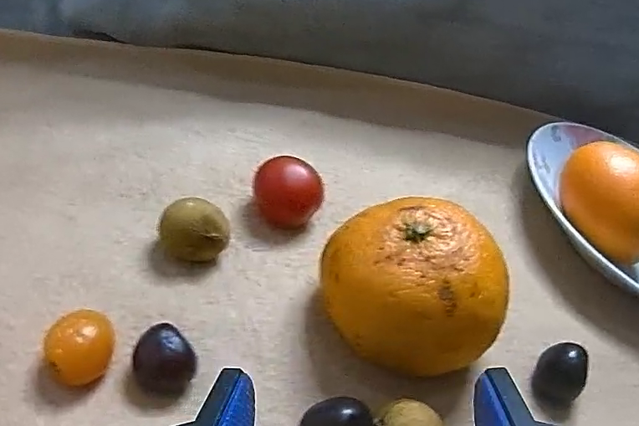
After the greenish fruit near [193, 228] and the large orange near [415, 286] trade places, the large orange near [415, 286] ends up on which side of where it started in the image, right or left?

left

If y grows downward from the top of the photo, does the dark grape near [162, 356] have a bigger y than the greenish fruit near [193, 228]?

yes

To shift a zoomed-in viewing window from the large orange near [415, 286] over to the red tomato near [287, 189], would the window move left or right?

left

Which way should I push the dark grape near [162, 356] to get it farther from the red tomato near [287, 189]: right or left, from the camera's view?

left

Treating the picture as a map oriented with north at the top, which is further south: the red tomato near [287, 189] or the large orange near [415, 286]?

the large orange

